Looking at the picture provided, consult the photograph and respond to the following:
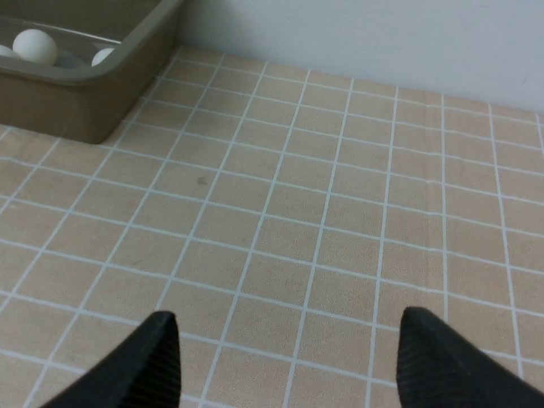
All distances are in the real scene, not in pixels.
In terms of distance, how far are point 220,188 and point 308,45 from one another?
0.707 ft

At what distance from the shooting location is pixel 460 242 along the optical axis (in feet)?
1.304

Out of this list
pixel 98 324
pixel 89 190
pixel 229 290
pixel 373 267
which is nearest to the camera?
pixel 98 324

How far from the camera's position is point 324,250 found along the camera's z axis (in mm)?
380

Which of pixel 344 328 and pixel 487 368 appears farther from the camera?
pixel 344 328

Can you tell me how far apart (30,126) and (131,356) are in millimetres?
409

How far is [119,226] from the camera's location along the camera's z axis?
381 mm

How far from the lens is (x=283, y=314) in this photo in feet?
1.109

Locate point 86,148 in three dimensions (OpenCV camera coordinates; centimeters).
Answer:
(-15.9, -4.7, 44.2)

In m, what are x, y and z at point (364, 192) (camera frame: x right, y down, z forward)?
(0.077, -0.009, 0.429)

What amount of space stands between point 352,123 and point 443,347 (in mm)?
419

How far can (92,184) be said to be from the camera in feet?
1.350

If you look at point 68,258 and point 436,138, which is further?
point 436,138

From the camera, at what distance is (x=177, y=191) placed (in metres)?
0.413

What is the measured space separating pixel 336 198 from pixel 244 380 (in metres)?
0.176

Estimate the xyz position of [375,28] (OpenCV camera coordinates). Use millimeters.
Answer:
(103, -174, 516)

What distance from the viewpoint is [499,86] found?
52.5cm

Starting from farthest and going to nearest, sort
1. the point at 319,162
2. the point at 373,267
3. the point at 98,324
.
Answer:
the point at 319,162 → the point at 373,267 → the point at 98,324

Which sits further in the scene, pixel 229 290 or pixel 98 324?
pixel 229 290

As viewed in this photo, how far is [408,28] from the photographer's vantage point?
1.666 feet

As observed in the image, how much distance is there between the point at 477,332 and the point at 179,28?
425mm

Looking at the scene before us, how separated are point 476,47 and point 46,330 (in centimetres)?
44.9

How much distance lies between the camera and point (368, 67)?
1.788 feet
